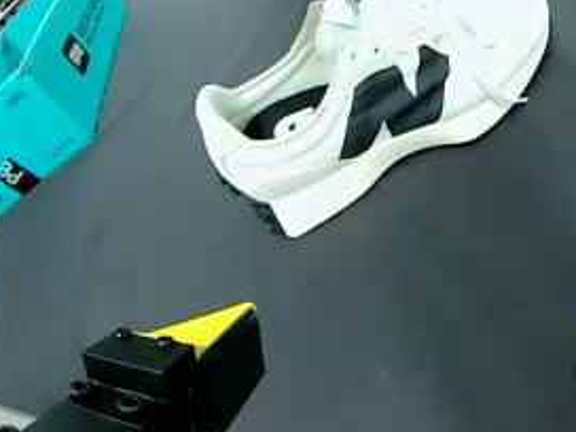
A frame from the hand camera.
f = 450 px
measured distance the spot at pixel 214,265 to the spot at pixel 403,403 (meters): 0.19
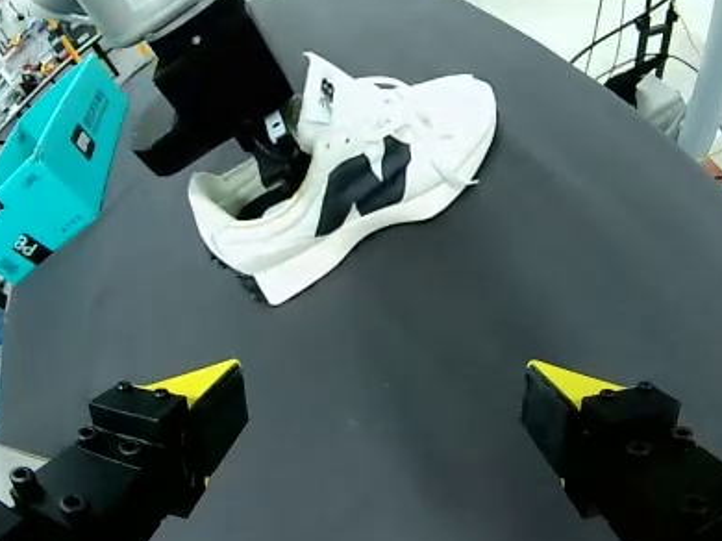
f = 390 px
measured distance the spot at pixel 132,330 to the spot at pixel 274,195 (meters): 0.24
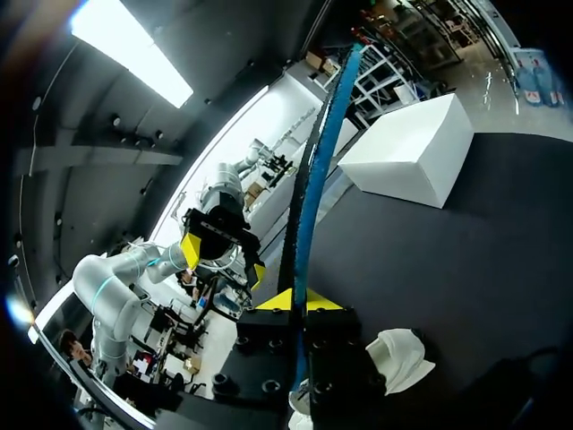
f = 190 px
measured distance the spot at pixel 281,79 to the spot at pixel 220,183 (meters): 5.06
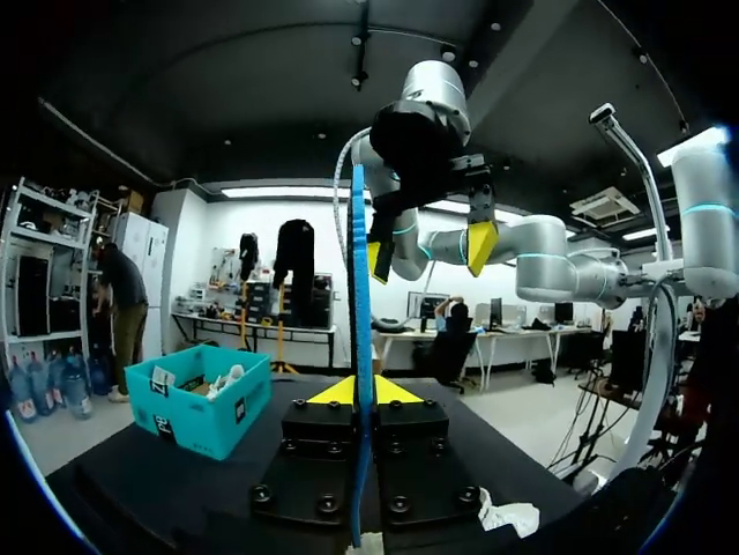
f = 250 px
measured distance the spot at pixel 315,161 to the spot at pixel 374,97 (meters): 1.22
